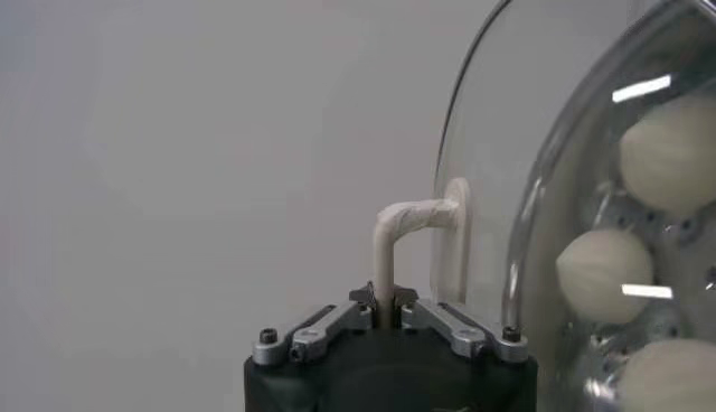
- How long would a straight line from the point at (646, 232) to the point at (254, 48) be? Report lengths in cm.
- Around 52.8 centimetres.
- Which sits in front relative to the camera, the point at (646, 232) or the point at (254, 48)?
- The point at (646, 232).
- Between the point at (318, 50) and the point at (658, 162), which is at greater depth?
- The point at (318, 50).
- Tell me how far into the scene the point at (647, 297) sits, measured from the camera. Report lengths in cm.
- Around 25.7 centimetres.
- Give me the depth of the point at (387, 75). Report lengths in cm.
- Around 56.2 centimetres.
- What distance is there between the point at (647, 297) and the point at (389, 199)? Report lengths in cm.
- Around 33.8 centimetres.
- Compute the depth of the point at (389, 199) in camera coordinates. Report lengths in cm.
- Around 54.5 centimetres.
